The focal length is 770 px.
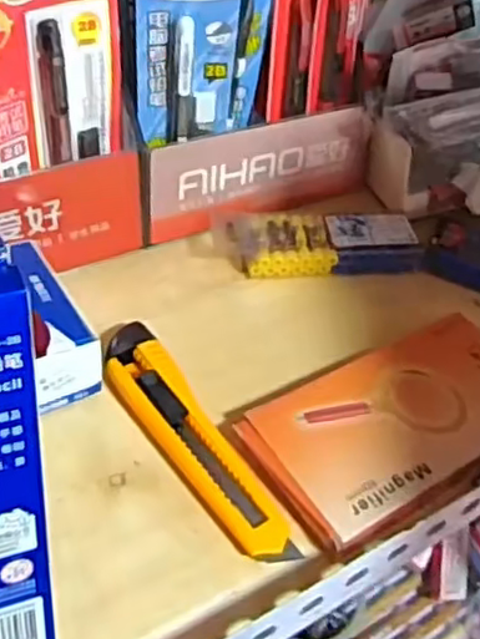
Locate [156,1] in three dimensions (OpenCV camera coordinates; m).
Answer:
(-0.048, -0.181, 0.421)

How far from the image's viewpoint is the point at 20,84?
0.413 meters

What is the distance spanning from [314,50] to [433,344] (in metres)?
0.210

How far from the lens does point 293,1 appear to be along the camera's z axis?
1.532 ft

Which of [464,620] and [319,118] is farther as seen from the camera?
[464,620]

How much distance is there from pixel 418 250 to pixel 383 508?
20.3 centimetres

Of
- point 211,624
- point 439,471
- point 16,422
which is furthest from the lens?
point 439,471

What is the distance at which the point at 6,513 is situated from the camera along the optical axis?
277 millimetres

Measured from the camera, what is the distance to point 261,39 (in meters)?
0.481

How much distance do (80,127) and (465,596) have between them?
56.3 cm

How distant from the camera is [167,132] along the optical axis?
1.622 feet

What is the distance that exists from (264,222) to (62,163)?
145 millimetres

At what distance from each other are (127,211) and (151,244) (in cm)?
3.3

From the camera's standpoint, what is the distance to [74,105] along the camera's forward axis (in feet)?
1.456

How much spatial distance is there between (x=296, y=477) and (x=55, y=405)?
13.5 cm

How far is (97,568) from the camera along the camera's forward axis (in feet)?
1.225

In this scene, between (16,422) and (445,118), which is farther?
(445,118)

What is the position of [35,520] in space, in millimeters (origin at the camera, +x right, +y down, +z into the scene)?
(-71, 68, 284)

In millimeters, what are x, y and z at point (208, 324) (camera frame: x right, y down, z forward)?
(-18, 2, 476)

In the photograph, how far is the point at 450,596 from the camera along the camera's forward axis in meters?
0.726

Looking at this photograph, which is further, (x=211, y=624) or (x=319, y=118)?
(x=319, y=118)

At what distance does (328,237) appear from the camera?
20.67 inches

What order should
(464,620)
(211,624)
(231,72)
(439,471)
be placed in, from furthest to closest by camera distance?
(464,620) > (231,72) > (439,471) > (211,624)
